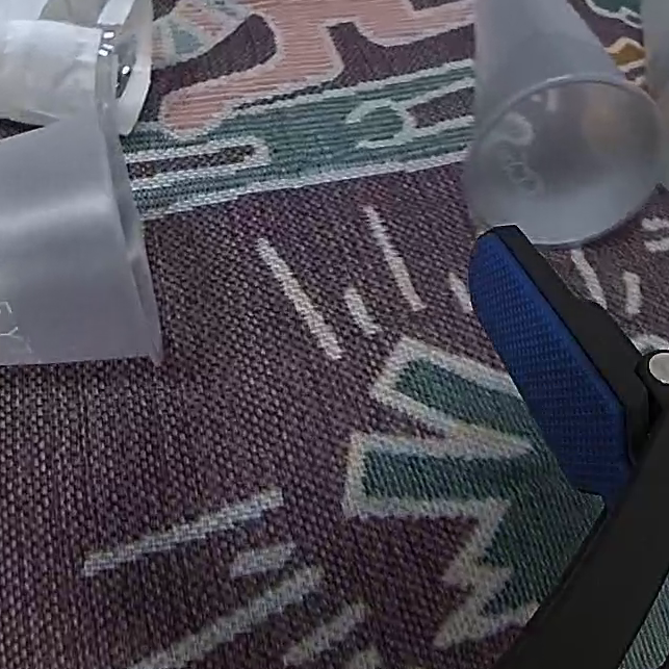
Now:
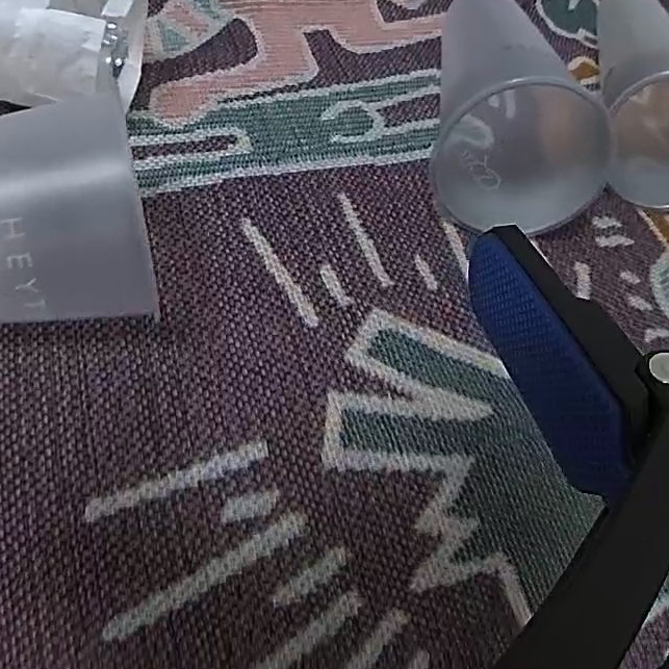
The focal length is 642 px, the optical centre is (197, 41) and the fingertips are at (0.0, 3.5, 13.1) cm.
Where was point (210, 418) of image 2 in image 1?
[220, 464]
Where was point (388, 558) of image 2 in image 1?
[411, 614]
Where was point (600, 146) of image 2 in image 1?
[648, 139]
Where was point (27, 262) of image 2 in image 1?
[6, 309]
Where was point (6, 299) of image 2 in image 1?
out of view
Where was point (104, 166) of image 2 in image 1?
[93, 195]
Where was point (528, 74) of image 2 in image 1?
[570, 69]
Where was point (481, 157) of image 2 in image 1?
[519, 157]
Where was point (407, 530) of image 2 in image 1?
[433, 582]
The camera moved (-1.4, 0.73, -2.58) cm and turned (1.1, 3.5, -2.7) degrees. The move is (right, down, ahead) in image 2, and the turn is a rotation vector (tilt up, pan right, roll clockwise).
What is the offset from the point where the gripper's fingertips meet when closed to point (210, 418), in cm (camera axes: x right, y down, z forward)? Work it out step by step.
In image 1: (220, 464)
Lens distortion: too large to triangulate
Depth by eye ≈ 19.5 cm
Right of the camera ≈ 0.4 cm
Down from the camera ≈ 13.1 cm
Offset = (right, down, depth) - fingertips = (0.4, 13.1, 19.5) - (0.0, 3.5, 13.1) = (0.4, 9.6, 6.4) cm
If I closed now, would that point be between the fingertips? no
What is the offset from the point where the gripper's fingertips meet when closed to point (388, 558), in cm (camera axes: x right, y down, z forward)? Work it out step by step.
In image 1: (411, 614)
Lens distortion: too large to triangulate
Depth by eye ≈ 15.0 cm
Right of the camera ≈ 6.2 cm
Down from the camera ≈ 16.7 cm
Offset = (right, down, depth) - fingertips = (6.2, 16.7, 15.0) - (0.0, 3.5, 13.1) = (6.2, 13.2, 1.9) cm
If I closed now, would that point be between the fingertips? no
